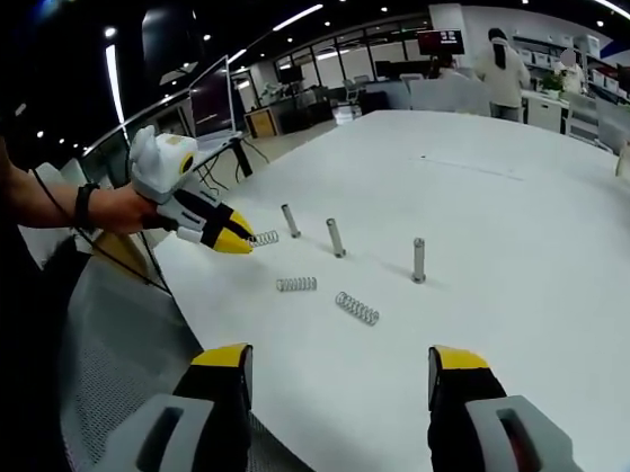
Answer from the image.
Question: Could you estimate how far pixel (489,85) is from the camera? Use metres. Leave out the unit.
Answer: 1.516

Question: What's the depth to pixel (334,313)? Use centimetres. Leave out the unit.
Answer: 25.5

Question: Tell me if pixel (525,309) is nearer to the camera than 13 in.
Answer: Yes.

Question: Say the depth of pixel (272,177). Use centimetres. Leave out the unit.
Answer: 66.4

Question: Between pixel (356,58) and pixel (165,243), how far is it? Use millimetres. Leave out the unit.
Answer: 6106

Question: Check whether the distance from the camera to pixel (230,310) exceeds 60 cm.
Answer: No.

